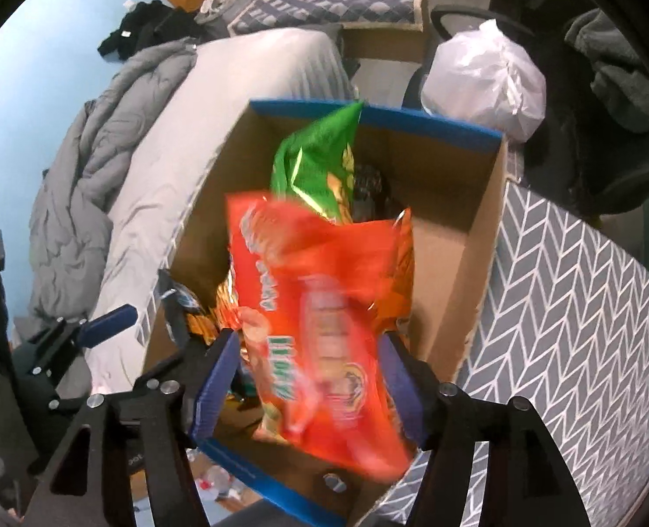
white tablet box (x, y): Not in frame.
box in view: True.
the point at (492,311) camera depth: 0.214 meters.
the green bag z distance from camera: 0.161 meters.
